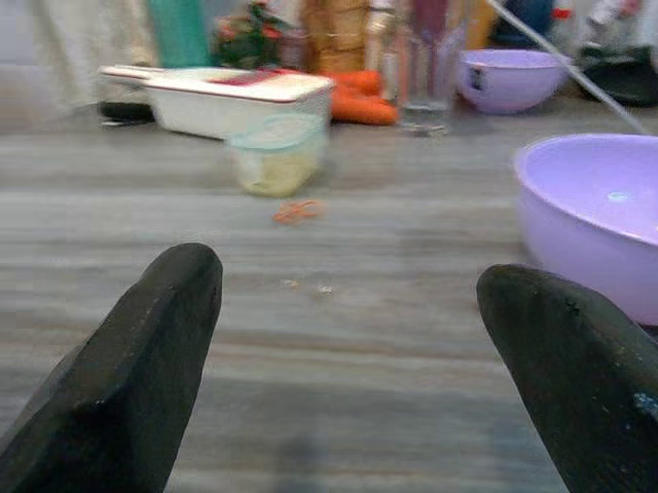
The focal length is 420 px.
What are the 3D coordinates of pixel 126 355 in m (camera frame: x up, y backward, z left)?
(-0.016, -0.060, 0.030)

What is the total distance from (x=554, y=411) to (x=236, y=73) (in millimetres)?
483

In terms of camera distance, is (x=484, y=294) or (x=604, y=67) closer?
(x=484, y=294)

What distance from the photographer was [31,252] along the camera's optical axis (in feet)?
0.925

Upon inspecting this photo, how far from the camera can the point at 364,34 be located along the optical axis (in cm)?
60.2

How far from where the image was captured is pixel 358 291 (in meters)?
0.232

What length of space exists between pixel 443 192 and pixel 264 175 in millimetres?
143

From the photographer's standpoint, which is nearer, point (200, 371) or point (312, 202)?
point (200, 371)

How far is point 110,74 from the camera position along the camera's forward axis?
533 millimetres

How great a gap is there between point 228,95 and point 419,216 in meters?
0.239

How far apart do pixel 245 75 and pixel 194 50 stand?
17.3cm

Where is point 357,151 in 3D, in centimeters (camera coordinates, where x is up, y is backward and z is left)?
(9.6, -42.8, -2.4)

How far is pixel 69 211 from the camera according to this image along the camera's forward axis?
33.3cm

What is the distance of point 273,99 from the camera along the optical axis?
390mm

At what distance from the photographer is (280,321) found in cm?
21.3

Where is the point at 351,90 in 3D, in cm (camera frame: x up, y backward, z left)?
(19.6, -52.7, -2.2)

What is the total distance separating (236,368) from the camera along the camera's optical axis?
0.188 m

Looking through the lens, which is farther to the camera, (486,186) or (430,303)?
(486,186)

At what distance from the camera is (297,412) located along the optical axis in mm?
168

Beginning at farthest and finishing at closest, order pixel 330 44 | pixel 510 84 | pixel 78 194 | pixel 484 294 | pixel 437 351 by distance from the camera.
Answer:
pixel 330 44
pixel 510 84
pixel 78 194
pixel 437 351
pixel 484 294

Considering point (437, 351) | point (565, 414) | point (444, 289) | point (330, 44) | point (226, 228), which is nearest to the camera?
point (565, 414)

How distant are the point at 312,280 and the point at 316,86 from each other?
0.258 meters

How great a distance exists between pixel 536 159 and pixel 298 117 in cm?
20.4
